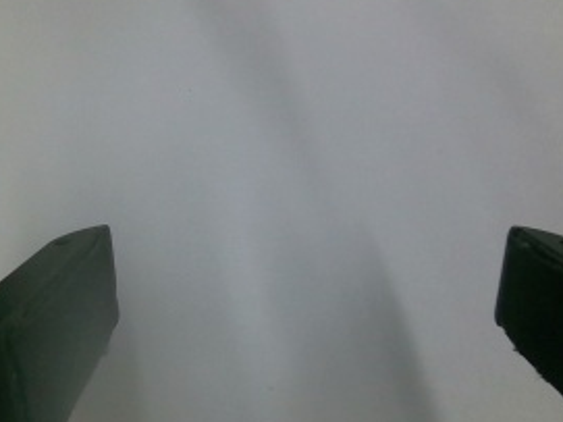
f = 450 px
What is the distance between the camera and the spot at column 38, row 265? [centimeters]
8 cm
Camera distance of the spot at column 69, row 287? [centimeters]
8 cm
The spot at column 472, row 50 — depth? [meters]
0.18 m
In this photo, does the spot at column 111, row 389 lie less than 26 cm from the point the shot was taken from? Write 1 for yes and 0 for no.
1
